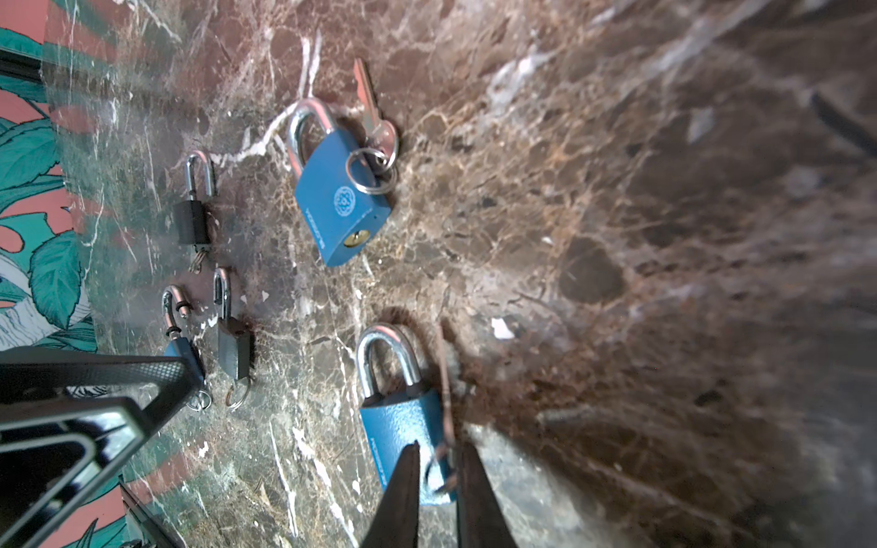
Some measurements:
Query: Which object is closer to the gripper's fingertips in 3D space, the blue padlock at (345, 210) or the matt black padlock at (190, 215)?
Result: The blue padlock.
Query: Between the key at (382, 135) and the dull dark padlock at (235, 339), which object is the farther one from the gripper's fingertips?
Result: The dull dark padlock.
